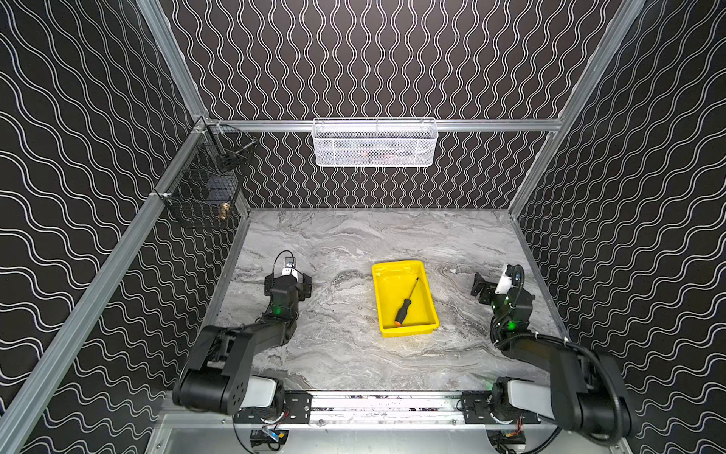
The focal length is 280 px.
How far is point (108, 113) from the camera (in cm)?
59.8
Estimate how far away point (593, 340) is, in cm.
82.8
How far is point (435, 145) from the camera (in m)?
0.90
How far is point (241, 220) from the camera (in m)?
1.26
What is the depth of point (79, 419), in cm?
53.9
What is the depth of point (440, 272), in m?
1.03
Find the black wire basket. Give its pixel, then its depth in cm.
(203, 190), 95.8 cm
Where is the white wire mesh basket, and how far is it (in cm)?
(380, 142), 61.4 cm
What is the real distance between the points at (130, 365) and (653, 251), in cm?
123.1
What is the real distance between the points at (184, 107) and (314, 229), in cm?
58.5
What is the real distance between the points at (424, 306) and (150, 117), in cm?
94.1
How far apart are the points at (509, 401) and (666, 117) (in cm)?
72.4
